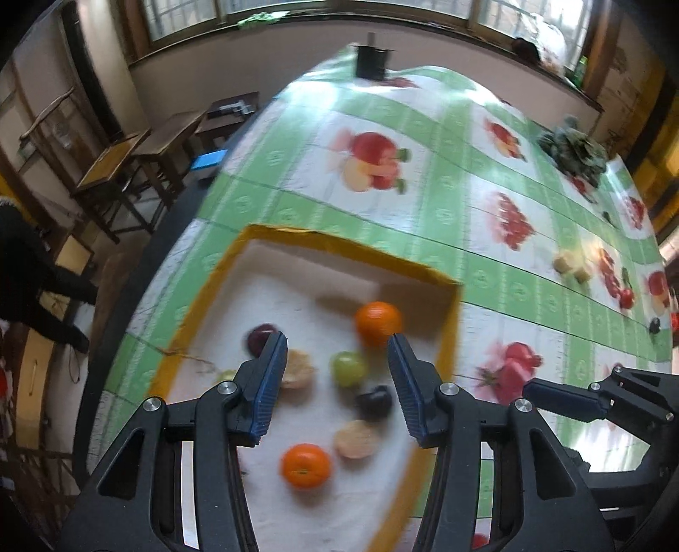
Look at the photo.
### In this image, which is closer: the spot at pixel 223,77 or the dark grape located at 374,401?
The dark grape located at 374,401.

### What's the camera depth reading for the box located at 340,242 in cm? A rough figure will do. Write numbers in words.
Twenty centimetres.

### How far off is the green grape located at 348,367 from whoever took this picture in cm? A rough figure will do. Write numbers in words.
Eighteen centimetres.

